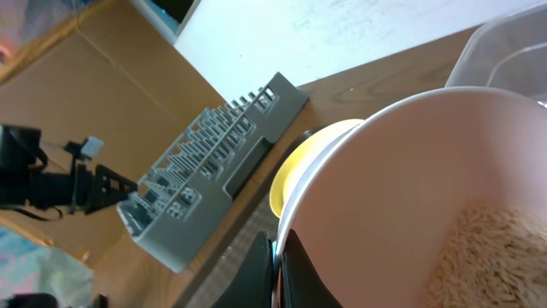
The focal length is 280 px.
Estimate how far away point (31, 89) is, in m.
0.898
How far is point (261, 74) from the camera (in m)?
0.886
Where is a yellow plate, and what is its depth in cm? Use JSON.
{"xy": [291, 170], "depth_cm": 46.6}
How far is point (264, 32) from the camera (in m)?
0.728
